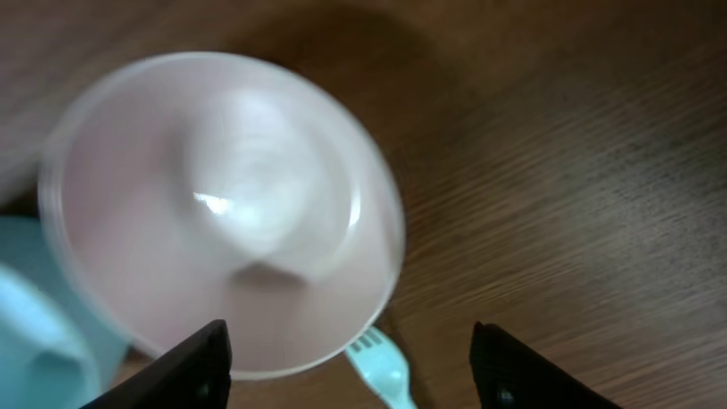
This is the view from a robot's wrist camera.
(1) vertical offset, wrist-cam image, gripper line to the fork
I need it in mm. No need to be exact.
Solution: down by 84 millimetres
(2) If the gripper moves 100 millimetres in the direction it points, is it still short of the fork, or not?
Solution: no
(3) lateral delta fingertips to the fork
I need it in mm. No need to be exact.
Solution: right by 8 millimetres
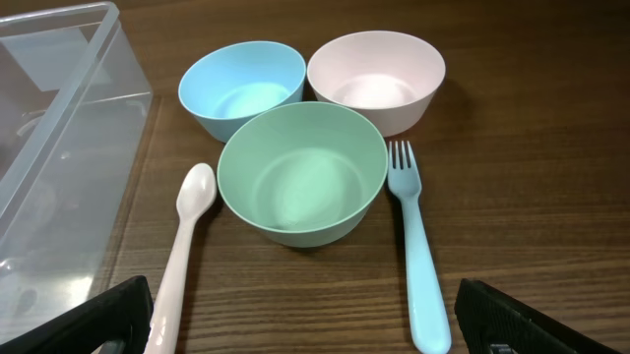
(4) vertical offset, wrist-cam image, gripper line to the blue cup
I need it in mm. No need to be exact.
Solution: up by 21 millimetres
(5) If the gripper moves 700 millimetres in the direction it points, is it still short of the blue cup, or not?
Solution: no
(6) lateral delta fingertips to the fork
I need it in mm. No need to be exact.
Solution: right by 69 millimetres
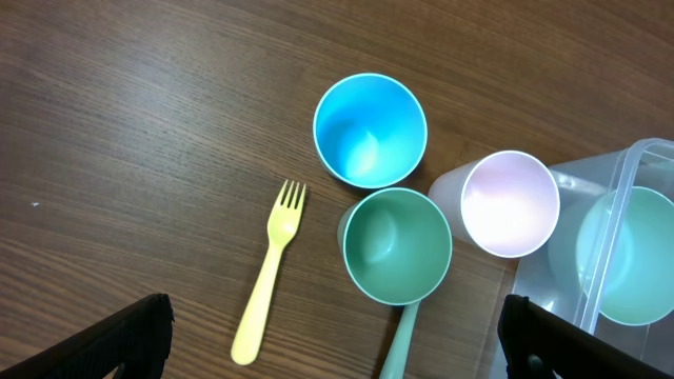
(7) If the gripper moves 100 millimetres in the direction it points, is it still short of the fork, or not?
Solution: yes
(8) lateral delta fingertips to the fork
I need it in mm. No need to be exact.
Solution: left by 43 millimetres
